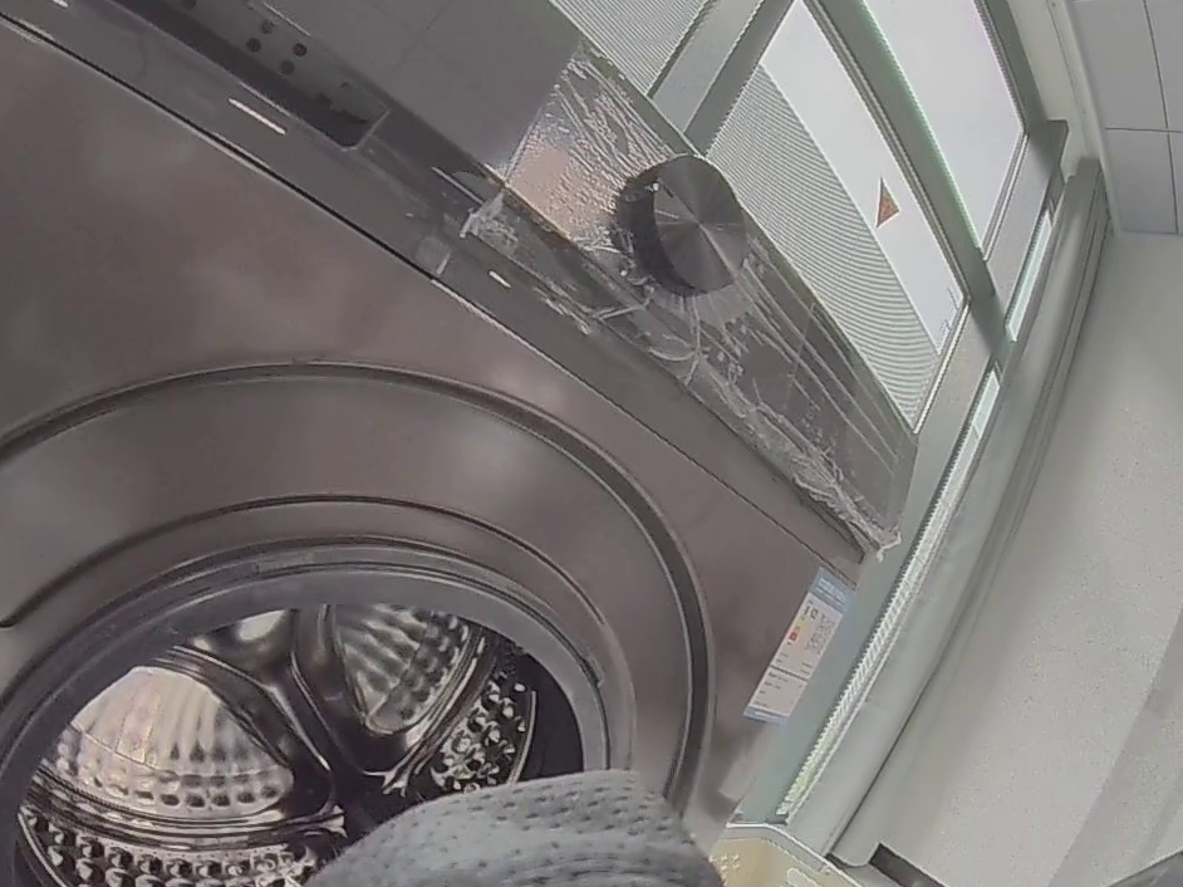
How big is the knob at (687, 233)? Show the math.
Real size: about 5.9 cm
Opposite edges: (657, 163), (713, 294)
Size in pixels = sqrt((713 - 657)^2 + (294 - 163)^2) = 142 px
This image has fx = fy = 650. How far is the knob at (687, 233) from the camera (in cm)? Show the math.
Distance from the camera = focal length * real size / size in pixels = 650 * 5.9 / 142 = 27.0 cm
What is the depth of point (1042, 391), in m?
2.023
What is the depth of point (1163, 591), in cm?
177.6
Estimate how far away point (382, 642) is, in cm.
58.3
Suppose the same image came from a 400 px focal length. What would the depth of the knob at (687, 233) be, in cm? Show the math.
Distance from the camera = focal length * real size / size in pixels = 400 * 5.9 / 142 = 16.6 cm
